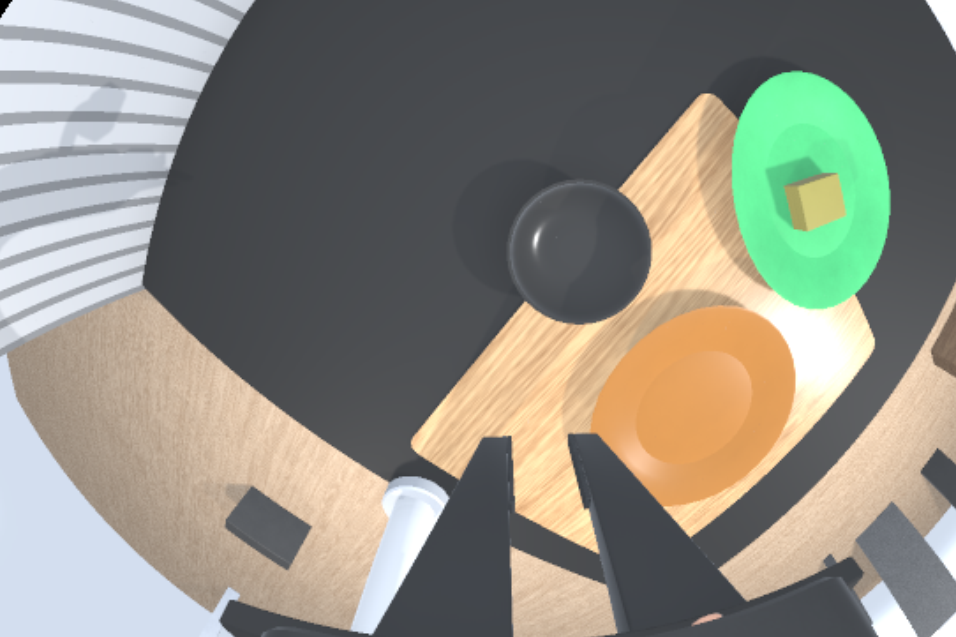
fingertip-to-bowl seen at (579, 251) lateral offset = right 6.2 cm
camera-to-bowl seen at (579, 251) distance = 33.4 cm
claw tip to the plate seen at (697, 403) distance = 35.6 cm
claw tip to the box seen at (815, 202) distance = 39.3 cm
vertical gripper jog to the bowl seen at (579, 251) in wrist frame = up 2.0 cm
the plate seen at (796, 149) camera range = 27.5 cm
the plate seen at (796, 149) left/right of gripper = right
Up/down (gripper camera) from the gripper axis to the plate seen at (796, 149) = up
